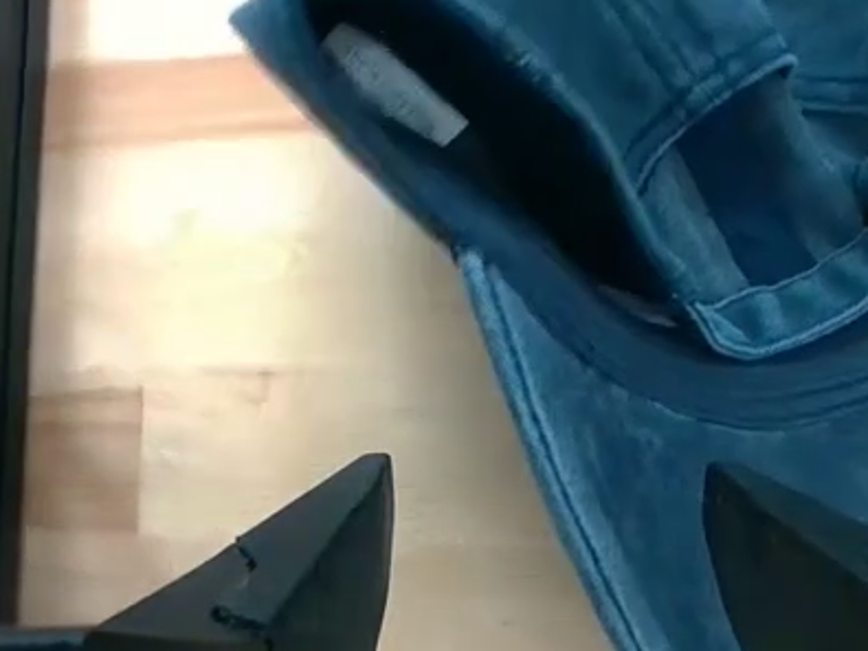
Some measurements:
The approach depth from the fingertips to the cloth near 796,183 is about 7 centimetres.
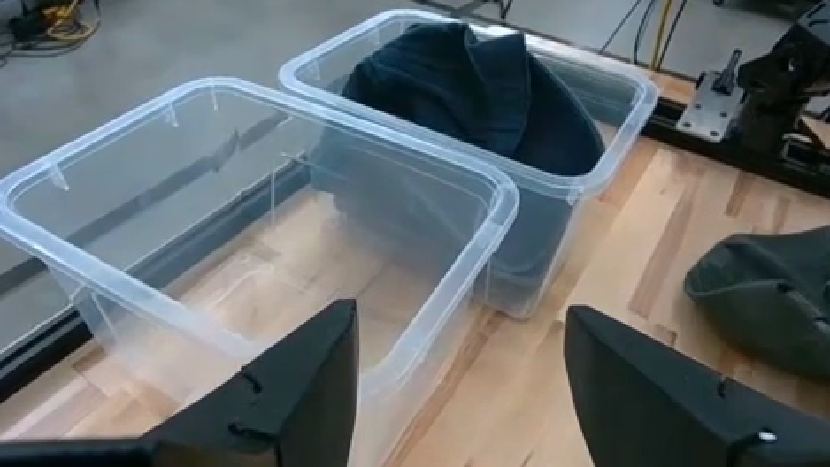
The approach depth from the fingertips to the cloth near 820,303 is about 28 centimetres.
